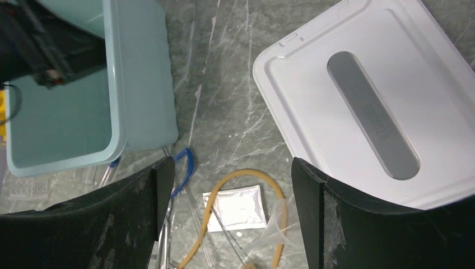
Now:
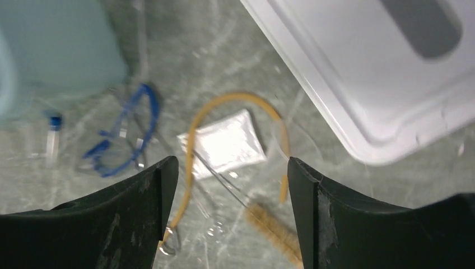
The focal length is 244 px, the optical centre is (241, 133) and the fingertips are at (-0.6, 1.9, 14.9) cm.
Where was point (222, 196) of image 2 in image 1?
[226, 251]
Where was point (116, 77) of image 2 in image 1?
[170, 140]
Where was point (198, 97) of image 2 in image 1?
[224, 167]
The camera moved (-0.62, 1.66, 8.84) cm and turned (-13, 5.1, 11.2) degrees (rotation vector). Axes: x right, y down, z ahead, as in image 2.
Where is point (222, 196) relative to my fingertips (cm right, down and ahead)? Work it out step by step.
Match in image 1: (226, 251)
Lens distortion: small
Corrected for the turn = (226, 251) rotated by (13, -5.1, -11.2) degrees = (223, 192)
Disparity in y = 192 - 196 = -4 px, too small to triangulate
Depth by eye ≈ 30.3 cm
Right of the camera = (x - centre x) · depth / focal length = (222 - 241) · 30.3 / 244 = -2.4 cm
Down from the camera = (y - centre y) · depth / focal length = (196 - 133) · 30.3 / 244 = 7.8 cm
From the fingertips = (right, down, depth) - fingertips = (-2.4, 7.8, 30.3) - (-0.6, 1.9, 14.9) = (-1.8, 5.9, 15.4) cm
Between the fingers? no
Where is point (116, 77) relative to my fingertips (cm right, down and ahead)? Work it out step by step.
Match in image 1: (170, 140)
Lens distortion: small
Corrected for the turn = (170, 140) rotated by (13, -5.1, -11.2) degrees = (142, 100)
Disparity in x = 142 - 116 = 26 px
Pixels from centre = 142 - 241 = -99 px
Depth = (focal length · move right - pixels from centre · move ahead) / disparity = (244 · (-0.62) - (-99) · 8.84) / 26 = (-151.28 - (-875.16)) / 26 = 723.88 / 26 = 27.8 cm
Right of the camera ≈ -14.4 cm
Down from the camera ≈ -6.4 cm
From the fingertips = (right, down, depth) - fingertips = (-14.4, -6.4, 27.8) - (-0.6, 1.9, 14.9) = (-13.8, -8.3, 12.9) cm
Between the fingers? no
